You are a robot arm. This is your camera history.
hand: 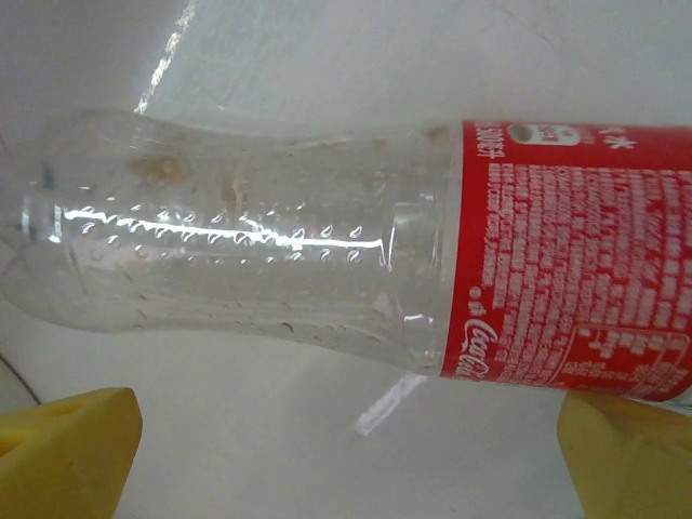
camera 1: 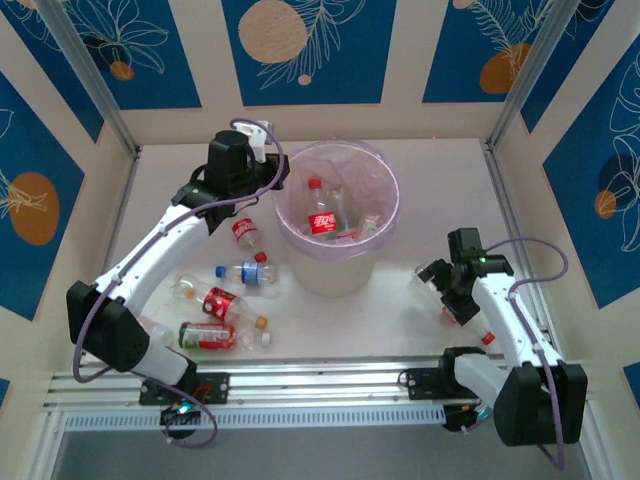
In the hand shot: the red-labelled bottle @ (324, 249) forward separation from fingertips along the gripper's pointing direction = 1.5 cm
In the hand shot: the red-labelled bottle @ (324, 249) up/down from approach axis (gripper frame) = Up 3.2 cm
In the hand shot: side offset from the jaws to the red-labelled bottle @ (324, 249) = Left 0.6 cm
